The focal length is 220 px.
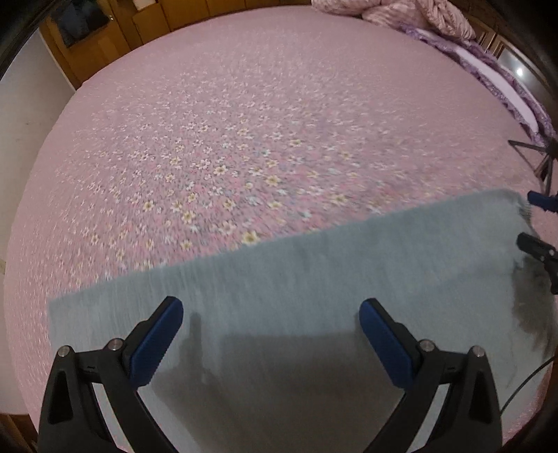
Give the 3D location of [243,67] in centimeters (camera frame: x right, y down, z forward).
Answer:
(-4.8, -29.0, 27.9)

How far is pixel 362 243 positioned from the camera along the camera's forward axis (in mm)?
151

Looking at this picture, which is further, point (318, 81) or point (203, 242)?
point (318, 81)

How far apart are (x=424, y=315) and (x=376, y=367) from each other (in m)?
0.06

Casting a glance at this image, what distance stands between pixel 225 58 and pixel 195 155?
0.966 feet

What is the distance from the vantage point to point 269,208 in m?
0.17

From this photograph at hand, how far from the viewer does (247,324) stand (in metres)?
0.13

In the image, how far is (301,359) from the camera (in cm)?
12.1

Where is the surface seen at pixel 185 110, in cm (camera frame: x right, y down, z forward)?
(-11.8, -17.4, 24.0)

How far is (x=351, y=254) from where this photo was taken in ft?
0.48

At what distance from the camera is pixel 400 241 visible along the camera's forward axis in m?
0.15

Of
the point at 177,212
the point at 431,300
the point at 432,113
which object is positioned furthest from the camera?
the point at 432,113

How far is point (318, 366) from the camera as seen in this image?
0.389 feet

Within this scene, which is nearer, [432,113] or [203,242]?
[203,242]

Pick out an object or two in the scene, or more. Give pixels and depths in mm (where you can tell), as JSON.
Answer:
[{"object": "pink flowered bedspread", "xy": [244, 122], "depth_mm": 214}, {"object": "wooden cabinet", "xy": [105, 35]}]

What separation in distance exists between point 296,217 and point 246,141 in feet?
0.33

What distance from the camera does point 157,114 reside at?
247mm

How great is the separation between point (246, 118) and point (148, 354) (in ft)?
0.78
